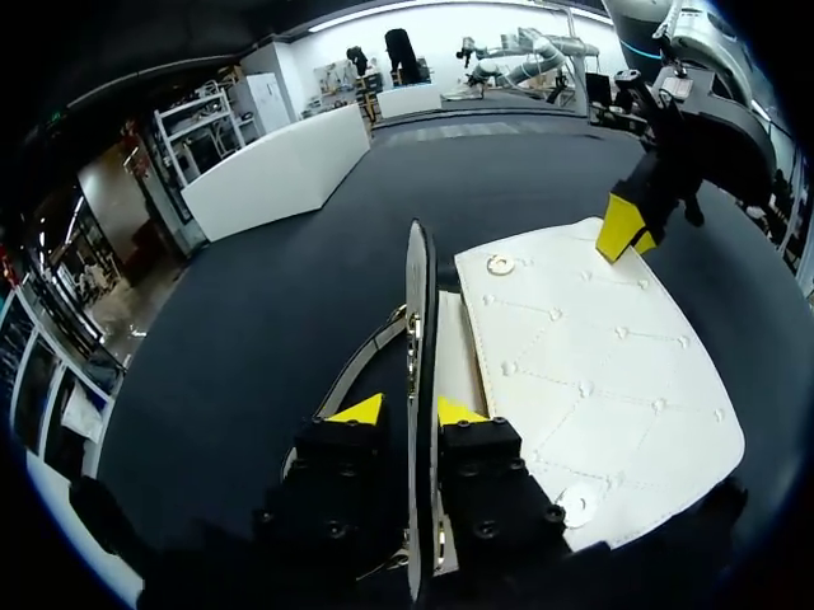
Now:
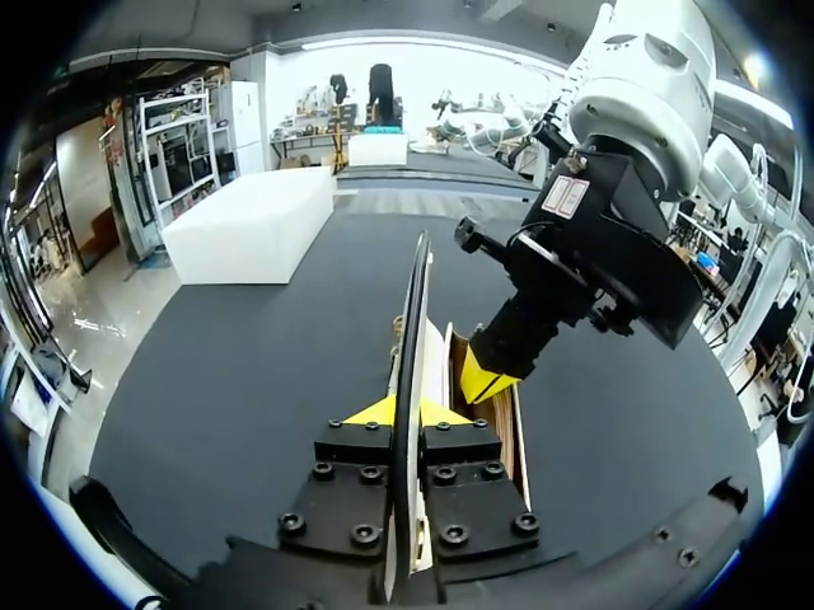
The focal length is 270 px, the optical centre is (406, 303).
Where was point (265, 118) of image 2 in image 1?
[290, 103]
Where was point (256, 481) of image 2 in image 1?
[257, 434]
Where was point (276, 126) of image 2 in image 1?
[303, 108]
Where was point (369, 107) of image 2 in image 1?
[394, 73]
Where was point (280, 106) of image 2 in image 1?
[302, 89]
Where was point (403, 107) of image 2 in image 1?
[429, 68]
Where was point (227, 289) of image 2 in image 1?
[255, 231]
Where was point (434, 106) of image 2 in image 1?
[458, 54]
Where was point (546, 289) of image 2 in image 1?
moved
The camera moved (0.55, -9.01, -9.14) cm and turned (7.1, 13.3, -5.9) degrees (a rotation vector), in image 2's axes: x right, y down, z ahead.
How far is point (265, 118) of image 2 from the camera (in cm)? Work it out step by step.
Match in image 1: (290, 103)
Lens distortion: too large to triangulate
Estimated depth ≈ 390.3 cm
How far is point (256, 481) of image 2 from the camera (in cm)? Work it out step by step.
Match in image 1: (257, 434)
Lens distortion: too large to triangulate
Estimated depth ≈ 21.4 cm
